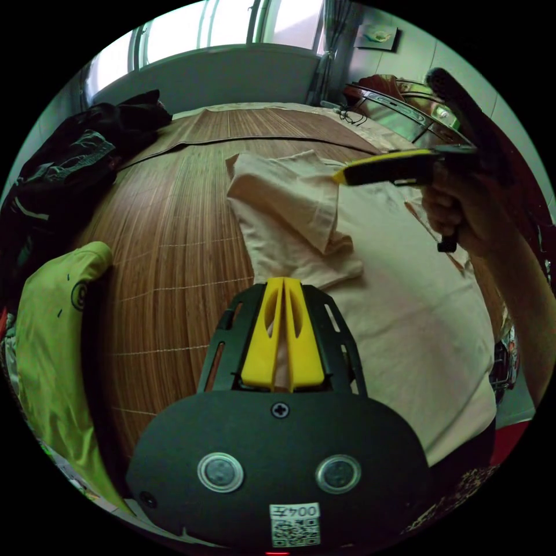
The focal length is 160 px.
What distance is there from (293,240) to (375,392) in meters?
0.383

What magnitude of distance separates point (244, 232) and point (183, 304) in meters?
0.214

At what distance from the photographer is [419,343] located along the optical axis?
305 millimetres

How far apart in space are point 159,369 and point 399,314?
543 millimetres

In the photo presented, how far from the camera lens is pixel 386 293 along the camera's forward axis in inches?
14.04

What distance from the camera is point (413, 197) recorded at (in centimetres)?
60.2

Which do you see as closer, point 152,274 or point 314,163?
point 152,274

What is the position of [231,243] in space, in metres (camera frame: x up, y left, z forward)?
(0.095, 0.113, 0.373)

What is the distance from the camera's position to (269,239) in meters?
0.368

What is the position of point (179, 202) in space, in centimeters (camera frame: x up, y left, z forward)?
(24.8, 30.4, 40.9)

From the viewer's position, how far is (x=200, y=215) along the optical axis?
39.9cm

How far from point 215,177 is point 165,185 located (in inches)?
7.56

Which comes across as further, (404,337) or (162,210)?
(162,210)

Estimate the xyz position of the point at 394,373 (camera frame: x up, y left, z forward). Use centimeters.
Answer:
(-20.0, -25.5, 27.4)

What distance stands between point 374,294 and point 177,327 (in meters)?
0.437

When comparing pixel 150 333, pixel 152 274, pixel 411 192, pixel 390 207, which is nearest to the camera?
pixel 150 333

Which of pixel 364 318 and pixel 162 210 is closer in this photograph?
pixel 364 318

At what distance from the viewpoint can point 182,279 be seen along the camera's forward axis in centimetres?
31.8

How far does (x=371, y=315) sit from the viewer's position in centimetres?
32.9

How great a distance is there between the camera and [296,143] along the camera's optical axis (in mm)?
671

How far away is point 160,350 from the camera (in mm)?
248

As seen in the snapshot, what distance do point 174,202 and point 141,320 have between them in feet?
1.178

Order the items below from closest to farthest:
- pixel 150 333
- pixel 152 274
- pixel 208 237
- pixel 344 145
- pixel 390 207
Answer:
1. pixel 150 333
2. pixel 152 274
3. pixel 208 237
4. pixel 390 207
5. pixel 344 145
